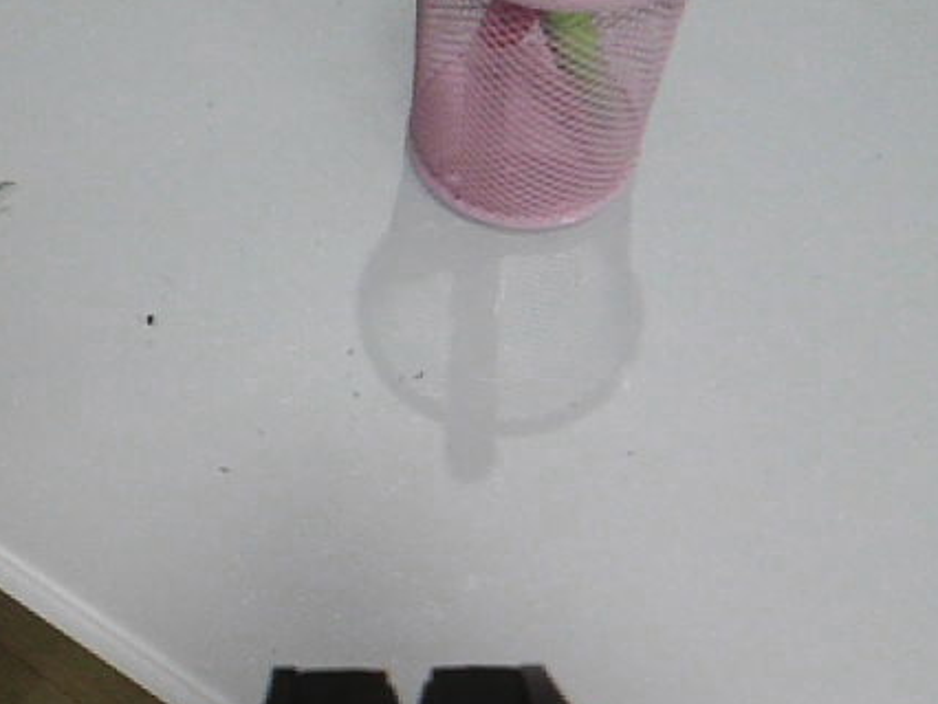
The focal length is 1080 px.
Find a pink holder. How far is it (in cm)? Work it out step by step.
Pixel: (538, 75)
Opposite edges: (415, 92), (655, 92)
Size in pixels = 655 - 415 = 240 px
Real size ≈ 7.3 cm
Distance from the camera = focal length × real size / size in pixels = 1080 × 7.3 / 240 = 32.9 cm
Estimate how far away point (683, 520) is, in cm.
32.1
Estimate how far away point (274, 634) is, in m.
0.303
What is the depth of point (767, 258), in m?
0.362
